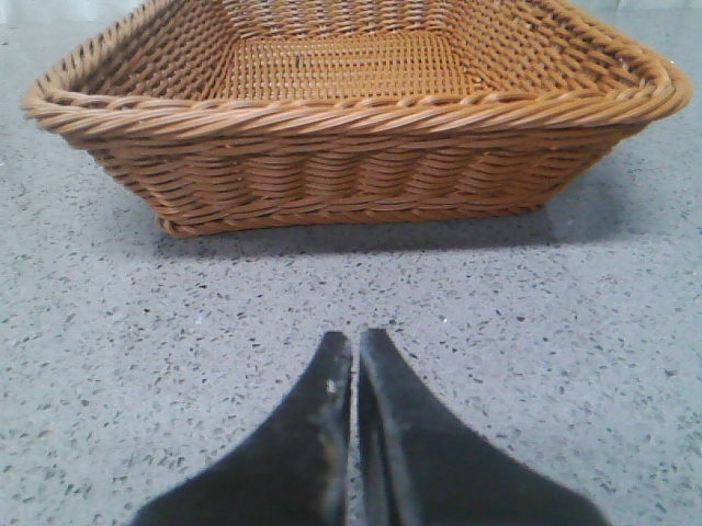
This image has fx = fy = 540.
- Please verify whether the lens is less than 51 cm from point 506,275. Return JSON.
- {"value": true}
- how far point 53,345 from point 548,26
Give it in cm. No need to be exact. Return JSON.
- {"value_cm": 28}
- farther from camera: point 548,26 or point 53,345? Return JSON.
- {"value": "point 548,26"}
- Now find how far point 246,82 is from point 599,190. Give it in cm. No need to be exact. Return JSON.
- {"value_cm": 23}
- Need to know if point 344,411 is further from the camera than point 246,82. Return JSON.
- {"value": false}
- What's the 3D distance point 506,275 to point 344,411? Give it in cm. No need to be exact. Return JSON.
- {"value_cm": 14}
